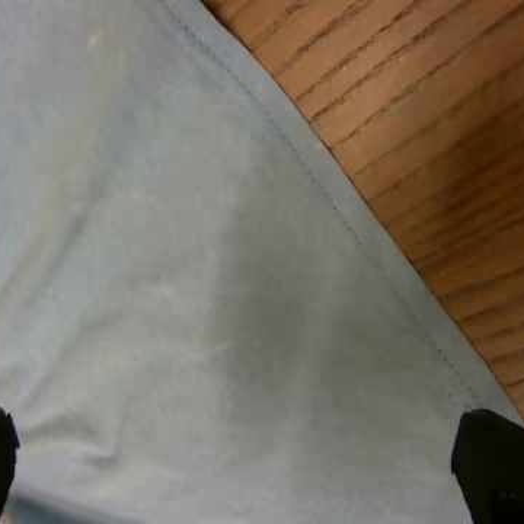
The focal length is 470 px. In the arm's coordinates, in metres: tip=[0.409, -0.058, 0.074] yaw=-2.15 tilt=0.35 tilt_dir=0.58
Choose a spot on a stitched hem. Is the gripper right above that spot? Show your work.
Stitched hem: pixel (355, 235)
Where the gripper would land: (308, 295)
Gap right in the picture ≈ 0.015 m
Gap up in the picture ≈ 0.023 m
Picture right, in the arm's axes = (cos(yaw), sin(yaw)) = (cos(-2.15), sin(-2.15)) = (-0.547, -0.837)
Picture up, in the arm's axes = (-sin(yaw), cos(yaw)) = (0.837, -0.547)
Move = gap right × picture right + gap up × picture up = 0.015 × (-0.547, -0.837) + 0.023 × (0.837, -0.547) = (0.011, -0.025) m
New position = tip + move = (0.409, -0.058) + (0.011, -0.025) = (0.420, -0.083) m
Length of the move = √(0.011² + (-0.025)²) = 0.027 m
Lined up (within 0.02 m)? 0.027 ≥ 0.02, so no
